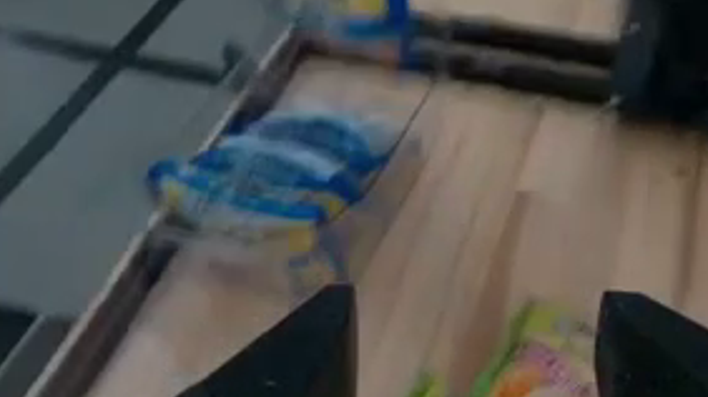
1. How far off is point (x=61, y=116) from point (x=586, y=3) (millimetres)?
about 1914 mm
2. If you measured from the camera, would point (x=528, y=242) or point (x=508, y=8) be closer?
point (x=528, y=242)
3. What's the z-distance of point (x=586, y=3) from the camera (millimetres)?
about 848 mm
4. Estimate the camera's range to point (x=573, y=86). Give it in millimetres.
about 764 mm
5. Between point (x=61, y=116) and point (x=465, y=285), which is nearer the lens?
point (x=465, y=285)
